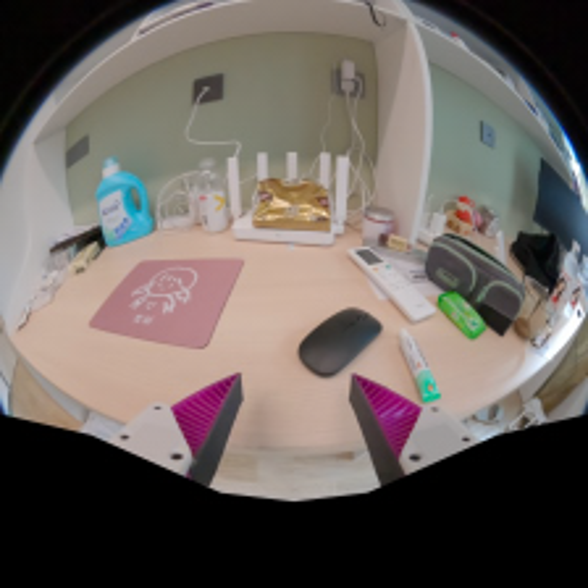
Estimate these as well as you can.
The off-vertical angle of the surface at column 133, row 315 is 90°.
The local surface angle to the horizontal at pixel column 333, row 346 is 11°.
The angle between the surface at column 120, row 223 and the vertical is 1°.
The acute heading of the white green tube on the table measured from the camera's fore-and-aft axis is 9°.
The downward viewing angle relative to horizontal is 39°.
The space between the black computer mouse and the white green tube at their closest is 2.6 cm.
